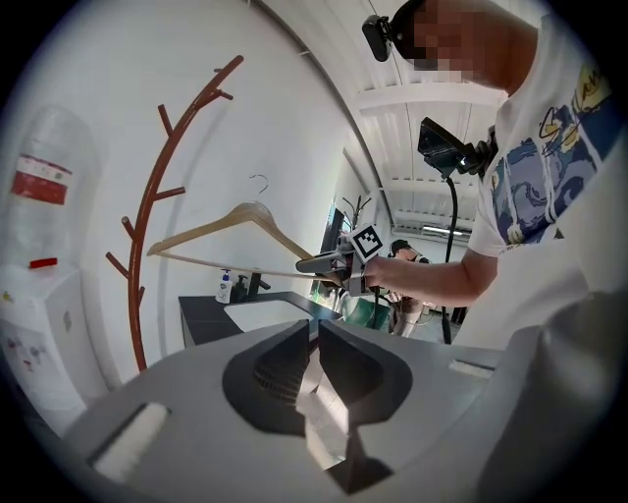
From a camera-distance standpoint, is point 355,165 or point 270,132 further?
point 355,165

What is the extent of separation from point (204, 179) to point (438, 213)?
496.0cm

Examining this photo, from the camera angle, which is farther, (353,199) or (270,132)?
(353,199)

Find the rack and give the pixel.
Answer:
(142, 223)

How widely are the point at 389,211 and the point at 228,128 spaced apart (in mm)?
4384

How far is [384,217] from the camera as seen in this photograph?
385.2cm

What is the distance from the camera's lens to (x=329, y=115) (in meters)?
1.15

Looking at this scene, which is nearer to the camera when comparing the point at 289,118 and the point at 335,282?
the point at 335,282

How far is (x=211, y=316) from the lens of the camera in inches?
19.68

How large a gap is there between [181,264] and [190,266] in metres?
0.05

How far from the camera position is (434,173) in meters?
2.04

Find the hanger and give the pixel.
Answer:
(247,210)

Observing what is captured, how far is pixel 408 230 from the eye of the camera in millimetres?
4509

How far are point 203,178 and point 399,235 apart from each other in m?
5.59

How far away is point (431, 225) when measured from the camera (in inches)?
154.37

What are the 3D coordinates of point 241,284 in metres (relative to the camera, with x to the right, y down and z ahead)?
(-0.386, 0.187, 0.737)

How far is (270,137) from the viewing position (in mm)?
762

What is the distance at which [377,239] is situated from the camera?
295 mm

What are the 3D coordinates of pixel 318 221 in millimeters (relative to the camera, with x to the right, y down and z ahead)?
(39, -252, 1314)
